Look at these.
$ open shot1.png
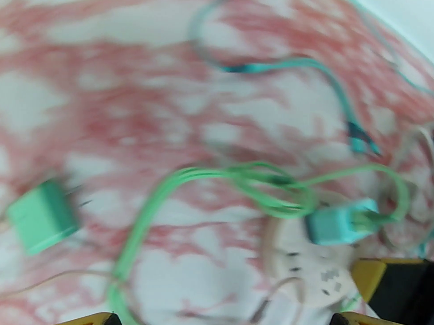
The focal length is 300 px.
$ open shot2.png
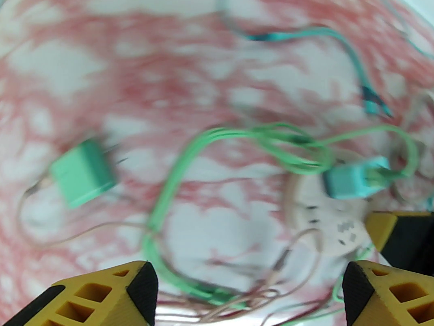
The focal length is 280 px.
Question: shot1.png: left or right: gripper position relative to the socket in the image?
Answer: left

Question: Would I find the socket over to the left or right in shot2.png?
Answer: right

